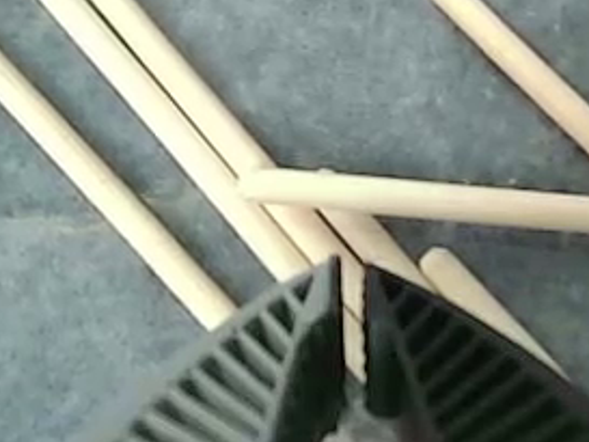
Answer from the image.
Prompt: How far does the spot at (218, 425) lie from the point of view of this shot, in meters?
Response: 0.10 m.

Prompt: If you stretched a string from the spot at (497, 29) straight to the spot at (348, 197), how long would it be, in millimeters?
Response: Looks like 37 mm.

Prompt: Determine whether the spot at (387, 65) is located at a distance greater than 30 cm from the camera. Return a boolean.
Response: False

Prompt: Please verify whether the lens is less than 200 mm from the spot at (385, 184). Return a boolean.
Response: True

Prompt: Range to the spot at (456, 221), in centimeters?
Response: 15 cm.

